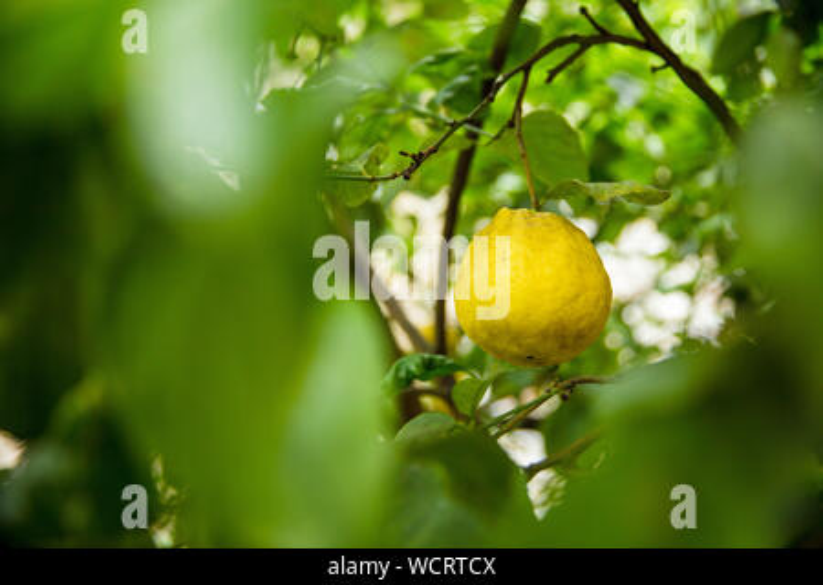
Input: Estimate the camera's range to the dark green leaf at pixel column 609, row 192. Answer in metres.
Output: 0.561 metres
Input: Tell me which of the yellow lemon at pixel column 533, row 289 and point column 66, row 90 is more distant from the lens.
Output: The yellow lemon at pixel column 533, row 289
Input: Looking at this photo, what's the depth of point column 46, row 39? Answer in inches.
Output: 13.6 inches
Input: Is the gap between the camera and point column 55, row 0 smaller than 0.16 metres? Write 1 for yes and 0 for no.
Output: 0
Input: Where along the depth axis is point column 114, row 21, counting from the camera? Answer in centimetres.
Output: 34.5 centimetres
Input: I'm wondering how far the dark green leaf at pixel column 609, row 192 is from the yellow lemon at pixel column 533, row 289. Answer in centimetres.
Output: 7.0 centimetres
